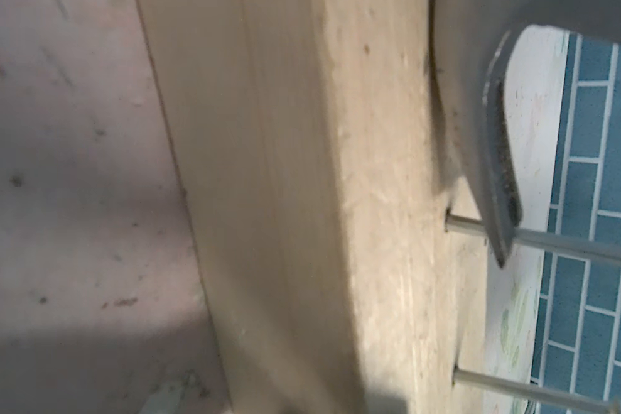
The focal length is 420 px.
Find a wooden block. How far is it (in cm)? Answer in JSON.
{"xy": [292, 200], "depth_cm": 6.7}
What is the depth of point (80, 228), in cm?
7.0
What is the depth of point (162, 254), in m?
0.083
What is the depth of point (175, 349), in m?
0.087
